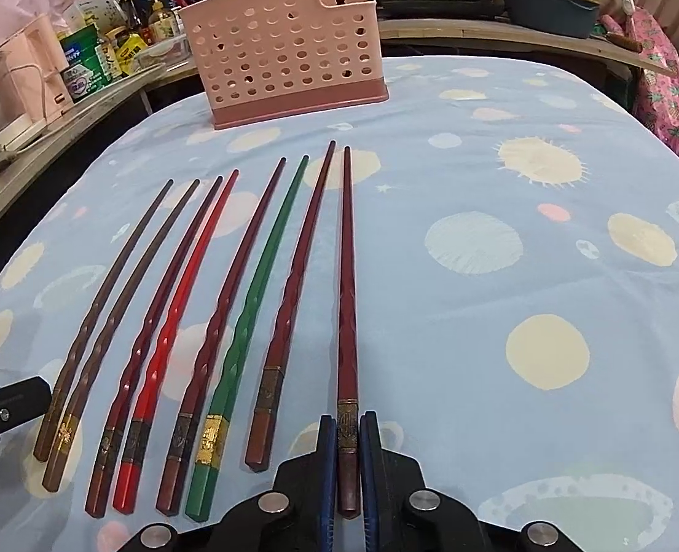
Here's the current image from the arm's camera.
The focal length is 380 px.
**Question:** Can you tell if the blue dotted tablecloth at <562, 351> is closer to the camera than the pink perforated utensil holder at <286, 63>?
**Answer:** yes

**Question:** What depth would a depth sensor at the camera report for pixel <33, 313>? Report lengths in centimeters.
**Answer:** 21.5

**Question:** What is the Euclidean distance between the blue dotted tablecloth at <562, 351> and the pink perforated utensil holder at <286, 63>? Report lengths in centimeters.
**Answer:** 33.4

**Question:** For the log: distance between pixel <283, 457> and pixel <594, 527>? Report lengths in centimeters.
**Answer:** 10.9

